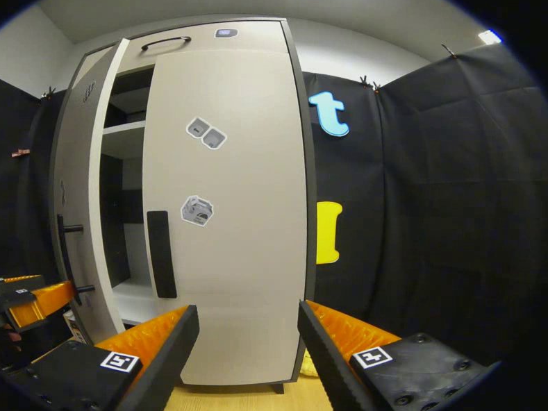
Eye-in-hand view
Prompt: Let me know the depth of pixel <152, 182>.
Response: I'd say 298mm.

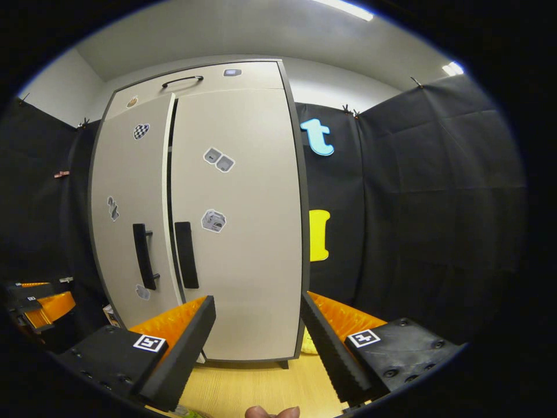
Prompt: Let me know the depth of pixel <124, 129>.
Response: I'd say 293mm.

